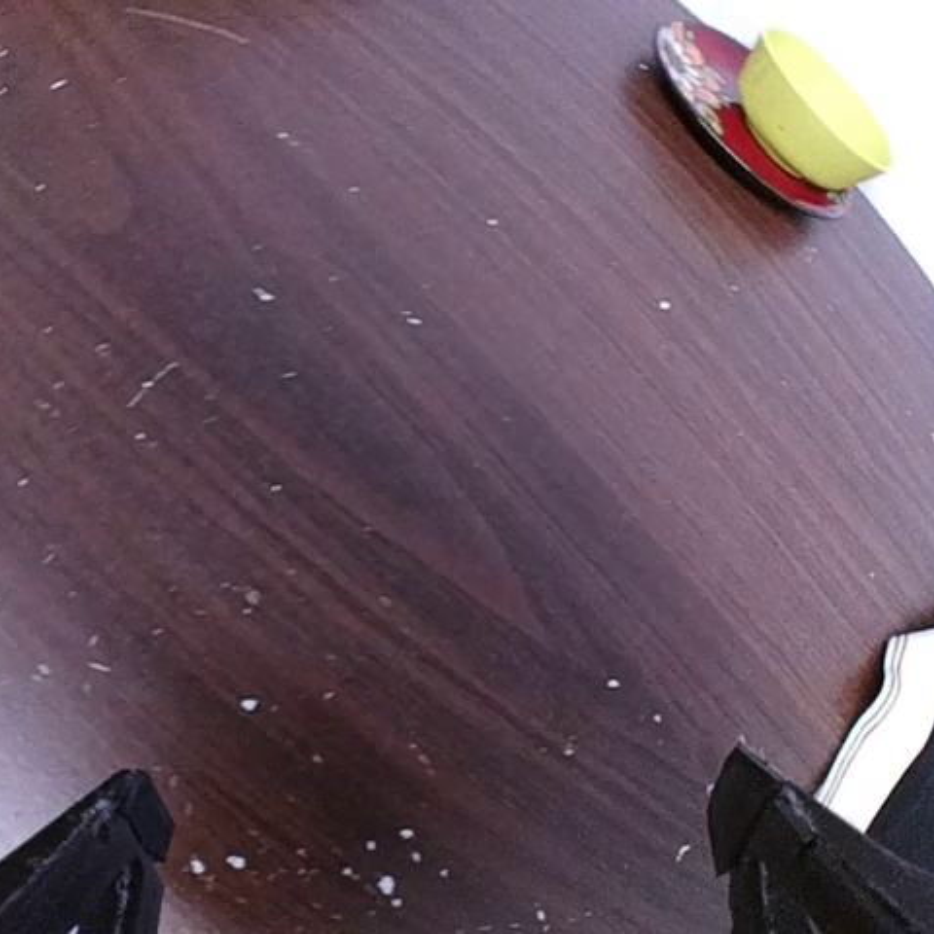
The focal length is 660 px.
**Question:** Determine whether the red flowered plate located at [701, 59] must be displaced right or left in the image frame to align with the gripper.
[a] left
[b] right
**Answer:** a

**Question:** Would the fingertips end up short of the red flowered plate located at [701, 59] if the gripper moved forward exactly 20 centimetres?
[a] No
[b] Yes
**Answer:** b

